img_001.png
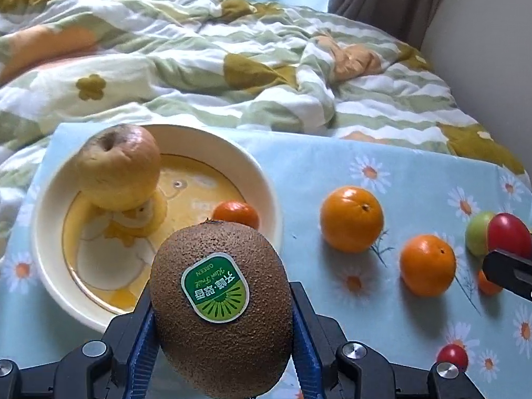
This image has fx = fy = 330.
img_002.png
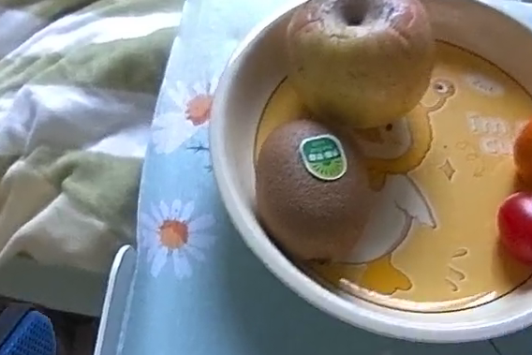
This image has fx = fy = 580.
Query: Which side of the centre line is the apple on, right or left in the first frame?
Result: Left
